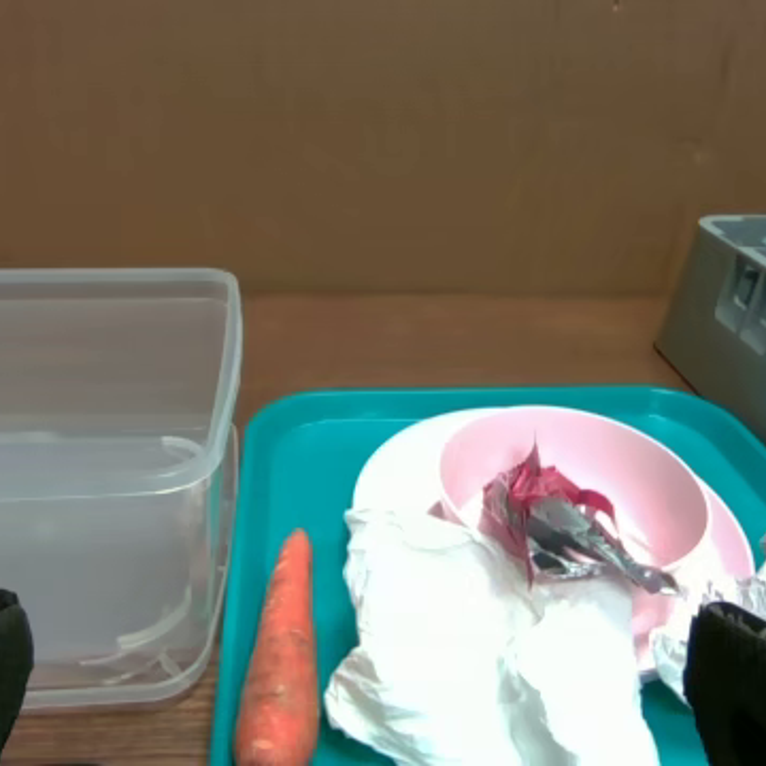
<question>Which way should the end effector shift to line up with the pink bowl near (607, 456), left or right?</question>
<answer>right</answer>
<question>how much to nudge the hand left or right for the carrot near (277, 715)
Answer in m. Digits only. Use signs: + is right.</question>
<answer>-0.027</answer>
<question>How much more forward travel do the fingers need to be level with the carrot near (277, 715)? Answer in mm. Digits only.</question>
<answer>87</answer>
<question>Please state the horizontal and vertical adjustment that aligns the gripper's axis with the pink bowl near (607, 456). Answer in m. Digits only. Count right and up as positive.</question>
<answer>(0.130, -0.123)</answer>
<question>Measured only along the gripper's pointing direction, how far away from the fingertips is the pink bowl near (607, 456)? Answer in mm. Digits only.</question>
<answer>242</answer>
